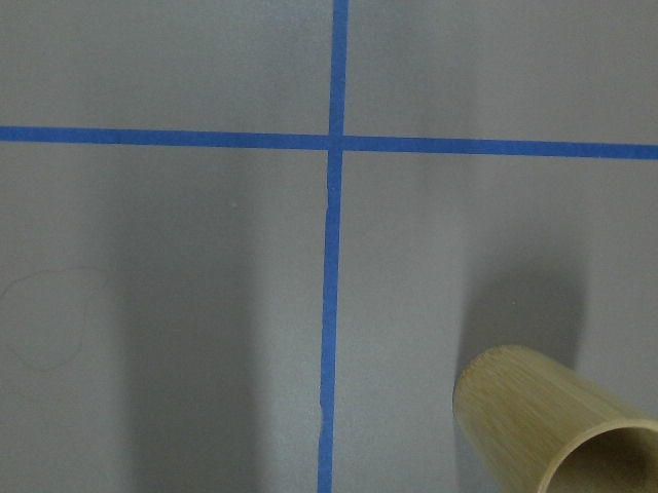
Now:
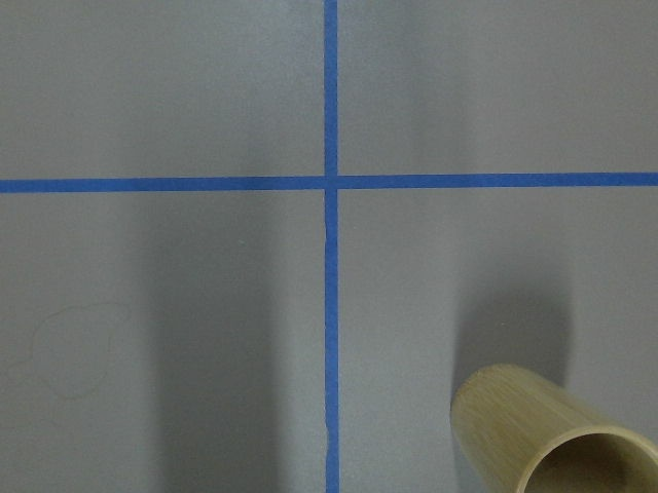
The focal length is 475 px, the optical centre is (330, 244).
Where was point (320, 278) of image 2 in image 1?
[319, 248]
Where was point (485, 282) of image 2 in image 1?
[497, 258]
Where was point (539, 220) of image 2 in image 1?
[558, 193]
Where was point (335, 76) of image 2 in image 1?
[345, 23]
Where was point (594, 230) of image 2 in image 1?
[616, 206]
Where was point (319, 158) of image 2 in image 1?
[323, 115]
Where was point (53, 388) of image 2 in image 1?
[23, 358]
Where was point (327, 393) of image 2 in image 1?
[323, 371]
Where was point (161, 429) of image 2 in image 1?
[142, 405]
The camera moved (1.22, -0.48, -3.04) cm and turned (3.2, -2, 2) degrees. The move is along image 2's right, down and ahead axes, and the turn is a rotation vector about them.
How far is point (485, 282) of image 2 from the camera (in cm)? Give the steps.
Same point in image 1: (497, 258)
Lens distortion: small
Corrected for the turn = (497, 258) rotated by (-3.2, 2, -2) degrees = (517, 279)
Disparity in x = 517 − 485 = 32 px
Pixels from centre = 517 − 330 = 187 px
Depth = (focal length × move right − pixels from centre × move ahead) / disparity = (475 × 1.22 − 187 × (-3.04)) / 32 = (579.5 − (-568.48)) / 32 = 1147.98 / 32 = 35.9 cm
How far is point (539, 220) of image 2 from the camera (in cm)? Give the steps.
Same point in image 1: (558, 193)
Lens distortion: small
Corrected for the turn = (558, 193) rotated by (-3.2, 2, -2) degrees = (576, 211)
Disparity in x = 576 − 539 = 37 px
Pixels from centre = 576 − 330 = 246 px
Depth = (focal length × move right − pixels from centre × move ahead) / disparity = (475 × 1.22 − 246 × (-3.04)) / 37 = (579.5 − (-747.84)) / 37 = 1327.34 / 37 = 35.9 cm
